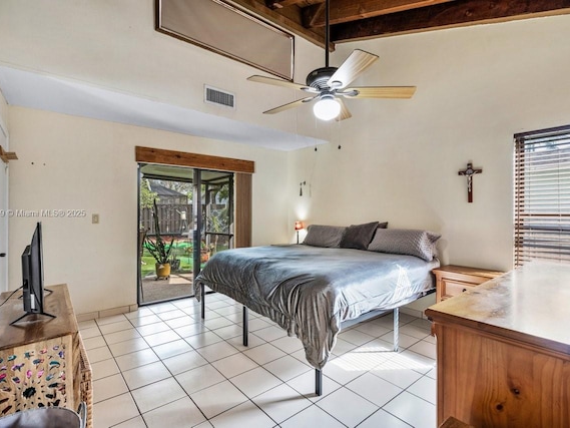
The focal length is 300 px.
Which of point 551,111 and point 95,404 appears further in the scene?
point 551,111

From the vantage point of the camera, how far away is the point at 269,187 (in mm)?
5306

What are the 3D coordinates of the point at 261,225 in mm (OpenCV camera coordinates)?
(-399, 190, 5203)

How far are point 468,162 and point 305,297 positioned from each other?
2511mm

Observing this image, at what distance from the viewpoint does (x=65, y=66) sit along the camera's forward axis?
253cm

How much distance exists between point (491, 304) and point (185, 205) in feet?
13.7

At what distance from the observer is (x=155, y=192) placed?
4.23 m

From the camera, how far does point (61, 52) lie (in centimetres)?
251

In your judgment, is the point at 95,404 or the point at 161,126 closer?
the point at 95,404

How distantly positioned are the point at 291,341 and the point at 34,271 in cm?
221

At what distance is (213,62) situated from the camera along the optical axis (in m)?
3.40

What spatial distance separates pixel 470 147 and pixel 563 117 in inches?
30.4

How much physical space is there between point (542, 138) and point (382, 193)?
173cm

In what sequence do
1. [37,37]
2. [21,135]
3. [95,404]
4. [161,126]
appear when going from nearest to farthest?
[95,404] < [37,37] < [21,135] < [161,126]

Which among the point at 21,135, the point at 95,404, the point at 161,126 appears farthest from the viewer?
the point at 161,126

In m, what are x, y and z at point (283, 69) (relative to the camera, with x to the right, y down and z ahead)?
(-0.02, -1.96, 4.13)

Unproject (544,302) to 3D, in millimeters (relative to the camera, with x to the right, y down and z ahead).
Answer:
(856, 291, 1012)

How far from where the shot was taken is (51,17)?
2.46 meters

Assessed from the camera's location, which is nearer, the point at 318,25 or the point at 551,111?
the point at 551,111

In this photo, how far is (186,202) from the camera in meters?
4.54

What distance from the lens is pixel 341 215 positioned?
467 centimetres

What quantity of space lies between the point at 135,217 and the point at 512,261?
4.31 meters

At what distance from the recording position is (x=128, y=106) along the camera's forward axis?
3.13 metres
